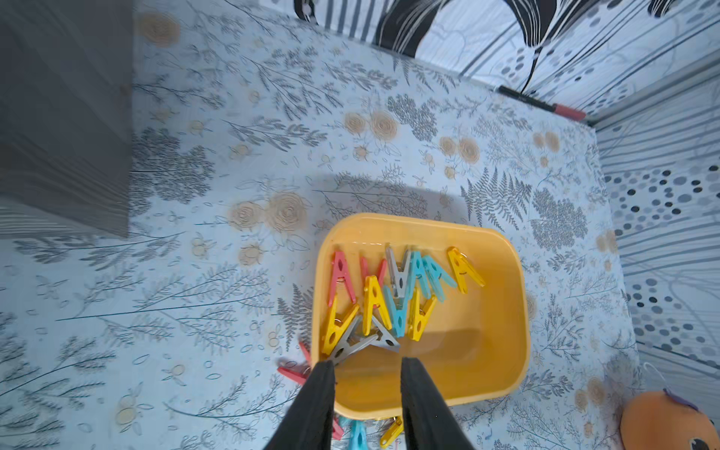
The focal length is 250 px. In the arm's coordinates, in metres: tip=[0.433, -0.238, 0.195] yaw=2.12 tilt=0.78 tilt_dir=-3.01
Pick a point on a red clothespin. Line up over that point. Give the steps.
Red clothespin: pixel (341, 272)
Spot straight below the gripper: (297, 318)
Error right in the picture ≈ 0.041 m
Error up in the picture ≈ 0.043 m
Picture right, in the arm's axes = (cos(yaw), sin(yaw)) = (cos(2.12), sin(2.12)) = (-0.522, 0.853)
Picture up, in the arm's axes = (-sin(yaw), cos(yaw)) = (-0.853, -0.522)
Move = error right × picture right + error up × picture up = 0.041 × (-0.522, 0.853) + 0.043 × (-0.853, -0.522) = (-0.058, 0.013) m
New position = tip + move = (0.433, -0.238) + (-0.058, 0.013) = (0.375, -0.225) m
Length of the move = √((-0.058)² + 0.013²) = 0.059 m
Lined up before the move (within 0.02 m)? 0.059 ≥ 0.02, so no
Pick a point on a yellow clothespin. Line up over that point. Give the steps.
Yellow clothespin: pixel (463, 269)
Spot straight below the gripper: (297, 318)
Error right in the picture ≈ 0.208 m
Error up in the picture ≈ 0.050 m
Picture right, in the arm's axes = (cos(yaw), sin(yaw)) = (cos(2.12), sin(2.12)) = (-0.522, 0.853)
Picture up, in the arm's axes = (-sin(yaw), cos(yaw)) = (-0.853, -0.522)
Move = error right × picture right + error up × picture up = 0.208 × (-0.522, 0.853) + 0.050 × (-0.853, -0.522) = (-0.151, 0.151) m
New position = tip + move = (0.433, -0.238) + (-0.151, 0.151) = (0.282, -0.087) m
Length of the move = √((-0.151)² + 0.151²) = 0.214 m
Lined up before the move (within 0.02 m)? 0.214 ≥ 0.02, so no
